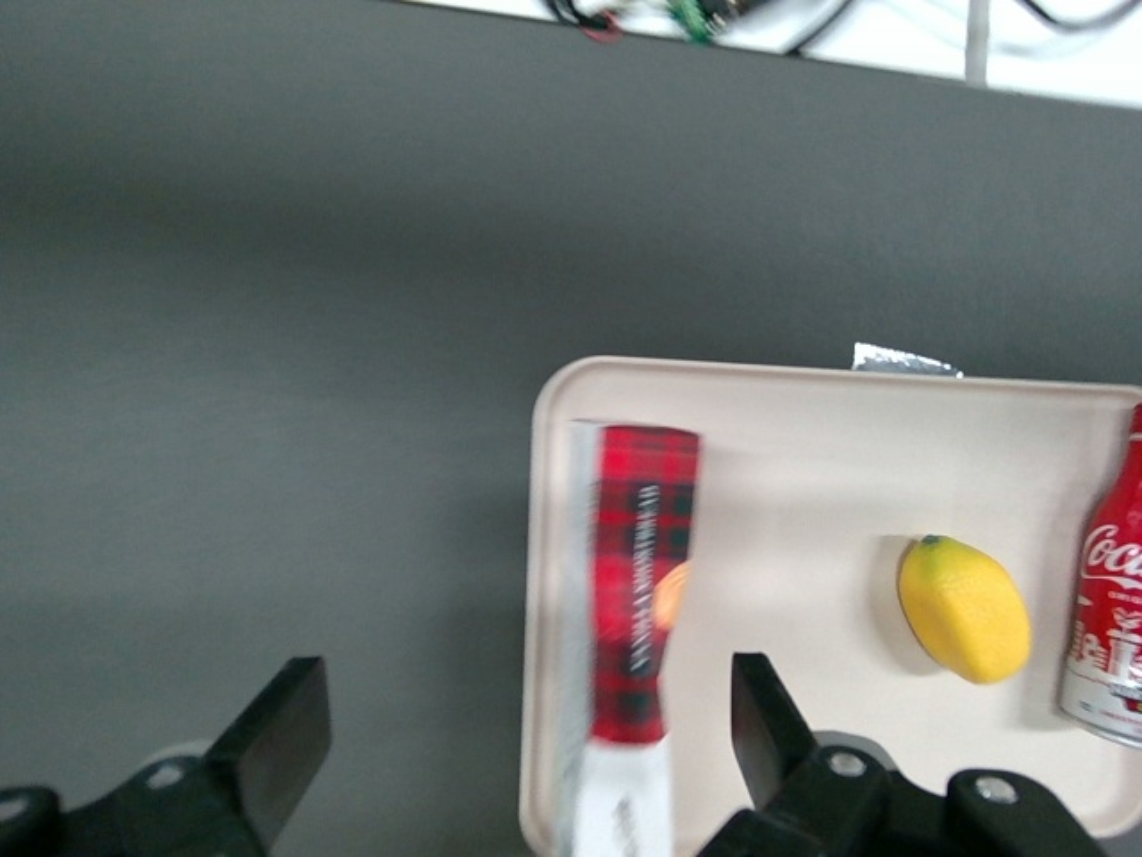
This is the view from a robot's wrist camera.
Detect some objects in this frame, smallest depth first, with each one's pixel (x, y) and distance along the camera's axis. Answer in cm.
1. yellow lemon: [959, 602], 35.4 cm
2. white tray: [814, 484], 38.3 cm

